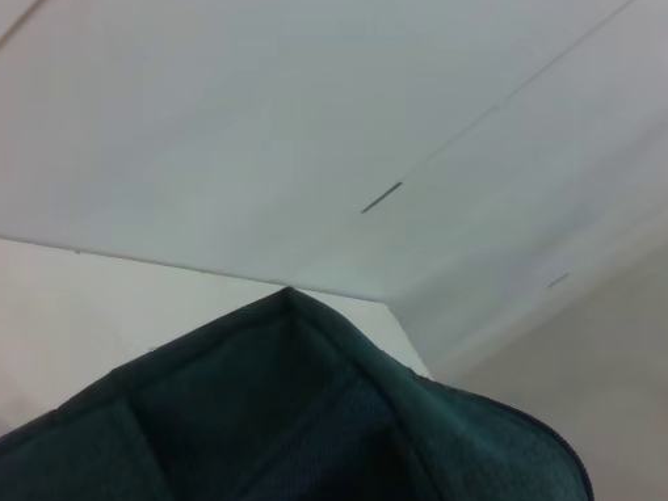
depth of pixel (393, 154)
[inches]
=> 23.6 in from the camera.
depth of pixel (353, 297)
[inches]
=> 33.5 in from the camera.
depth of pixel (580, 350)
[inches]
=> 64.2 in from the camera.
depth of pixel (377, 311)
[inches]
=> 35.1 in from the camera.
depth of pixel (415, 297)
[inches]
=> 38.6 in from the camera.
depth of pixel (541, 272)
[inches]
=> 48.3 in from the camera.
